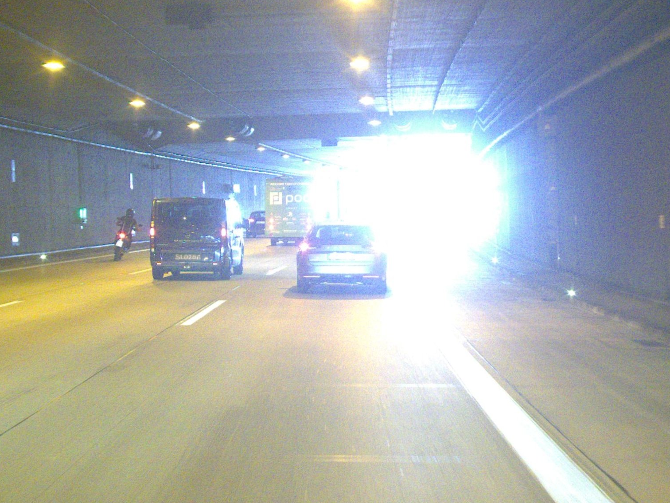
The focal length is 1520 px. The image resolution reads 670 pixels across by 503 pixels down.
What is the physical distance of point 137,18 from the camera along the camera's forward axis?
26585 mm

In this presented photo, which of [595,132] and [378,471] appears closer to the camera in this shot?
[378,471]

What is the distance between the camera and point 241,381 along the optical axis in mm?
14002

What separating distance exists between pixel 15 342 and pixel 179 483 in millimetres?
9856

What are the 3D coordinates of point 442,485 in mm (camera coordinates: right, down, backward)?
(613, 1320, -8659)

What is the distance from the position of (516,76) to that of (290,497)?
108ft

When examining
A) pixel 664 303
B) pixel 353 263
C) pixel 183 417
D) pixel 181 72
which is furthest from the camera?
pixel 181 72

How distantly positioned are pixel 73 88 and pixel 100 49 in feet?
30.6

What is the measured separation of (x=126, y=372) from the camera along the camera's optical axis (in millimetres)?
14800

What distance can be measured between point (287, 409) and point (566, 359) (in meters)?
5.22

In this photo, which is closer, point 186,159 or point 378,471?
point 378,471

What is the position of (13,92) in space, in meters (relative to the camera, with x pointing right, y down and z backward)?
(-8.65, -4.24, -40.84)

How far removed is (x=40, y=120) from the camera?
160 feet

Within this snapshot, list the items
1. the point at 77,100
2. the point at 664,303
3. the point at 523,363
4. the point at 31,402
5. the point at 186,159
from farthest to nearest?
the point at 186,159
the point at 77,100
the point at 664,303
the point at 523,363
the point at 31,402

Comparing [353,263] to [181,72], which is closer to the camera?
[353,263]

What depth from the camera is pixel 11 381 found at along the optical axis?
46.0 ft

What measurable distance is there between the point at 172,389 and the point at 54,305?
40.6 ft

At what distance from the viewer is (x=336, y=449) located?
9.97 m

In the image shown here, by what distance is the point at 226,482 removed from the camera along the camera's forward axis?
28.6ft

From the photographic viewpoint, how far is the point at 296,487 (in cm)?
859

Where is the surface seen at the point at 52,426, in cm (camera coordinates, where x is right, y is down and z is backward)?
(-206, 126, -1107)

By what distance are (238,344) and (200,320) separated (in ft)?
13.3

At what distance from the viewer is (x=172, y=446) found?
10154 mm
